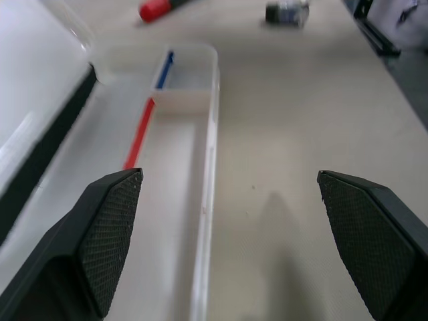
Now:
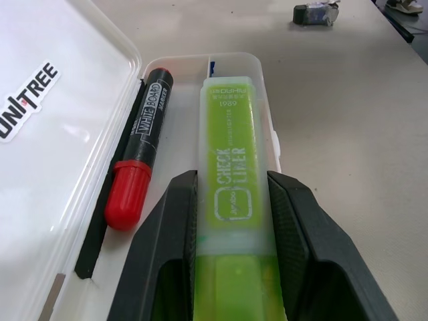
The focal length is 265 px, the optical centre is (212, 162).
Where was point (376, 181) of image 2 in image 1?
[315, 181]
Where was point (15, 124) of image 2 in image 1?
out of view
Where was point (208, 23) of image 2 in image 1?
[178, 15]
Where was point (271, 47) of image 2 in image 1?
[237, 42]
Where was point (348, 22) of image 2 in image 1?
[318, 24]
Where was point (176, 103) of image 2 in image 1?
[125, 91]
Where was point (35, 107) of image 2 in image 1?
out of view
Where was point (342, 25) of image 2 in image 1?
[311, 27]
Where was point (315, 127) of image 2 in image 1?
[263, 123]
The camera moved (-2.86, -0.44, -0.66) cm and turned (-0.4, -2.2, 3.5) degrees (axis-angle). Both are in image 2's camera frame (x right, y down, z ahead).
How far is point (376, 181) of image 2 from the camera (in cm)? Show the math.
In image 1: (315, 181)
Lens distortion: small
With the camera's turn undone = (315, 181) rotated by (0.4, 2.2, -3.5) degrees = (328, 173)
Parallax in x = 328 − 376 = -48 px
Pixels from centre = 328 − 212 = 116 px
Depth = (focal length × move right − pixels from centre × move ahead) ÷ parallax = (265 × (-2.86) − 116 × (-0.66)) ÷ (-48) = (-757.9 − (-76.56)) ÷ (-48) = -681.34 ÷ (-48) = 14.2 cm
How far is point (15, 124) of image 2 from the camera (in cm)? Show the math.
In image 1: out of view, so can't triangulate
Depth by eye ≈ 11.2 cm
